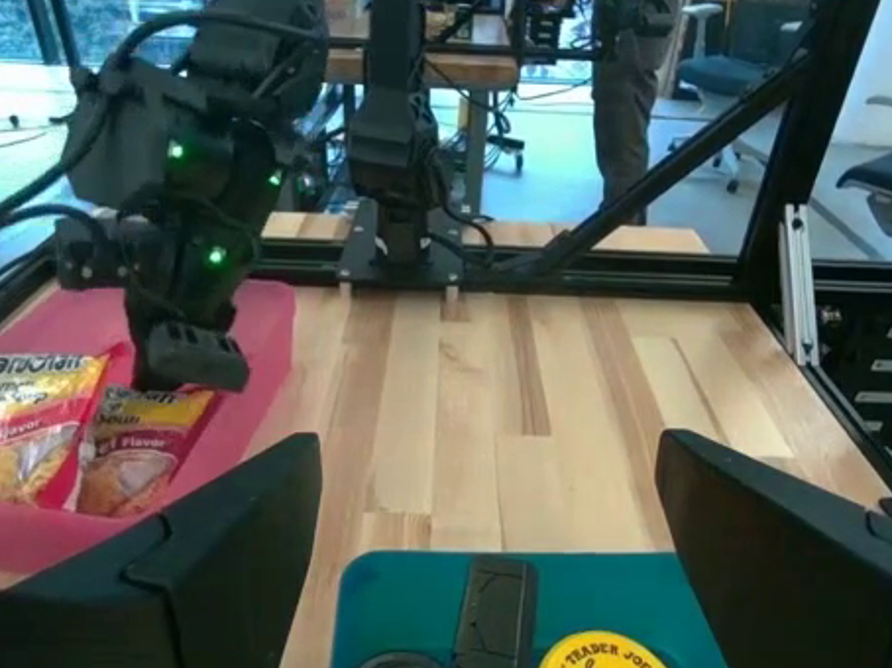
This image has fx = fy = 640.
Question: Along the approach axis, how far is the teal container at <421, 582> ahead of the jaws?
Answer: About 0.153 m

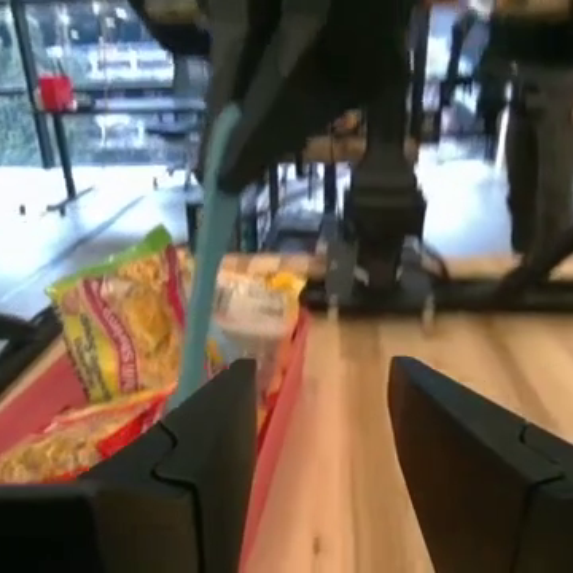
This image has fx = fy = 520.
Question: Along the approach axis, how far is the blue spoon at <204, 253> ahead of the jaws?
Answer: About 0.063 m

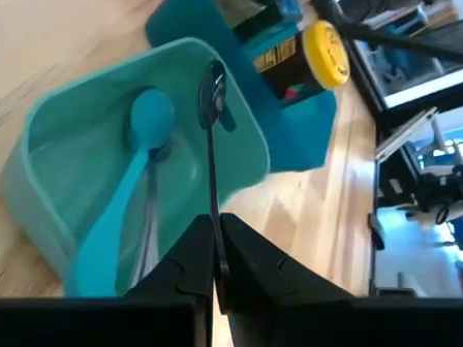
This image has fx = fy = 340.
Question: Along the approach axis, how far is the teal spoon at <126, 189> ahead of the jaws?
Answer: About 0.050 m

